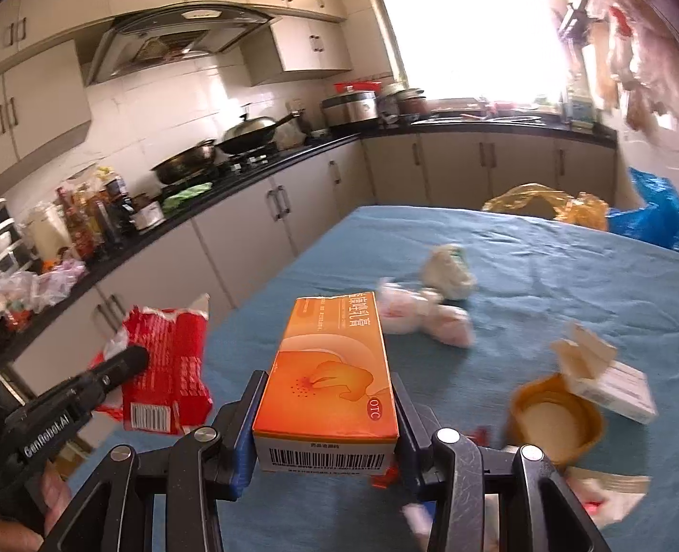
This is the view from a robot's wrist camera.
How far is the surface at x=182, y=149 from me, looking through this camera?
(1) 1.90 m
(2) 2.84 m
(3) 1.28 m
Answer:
(3)
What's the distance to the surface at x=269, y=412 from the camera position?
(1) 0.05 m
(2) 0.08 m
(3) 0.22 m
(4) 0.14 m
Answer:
(2)
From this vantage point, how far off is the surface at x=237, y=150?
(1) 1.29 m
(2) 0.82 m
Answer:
(1)
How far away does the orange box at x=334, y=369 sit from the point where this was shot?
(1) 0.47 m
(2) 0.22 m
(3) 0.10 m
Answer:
(3)
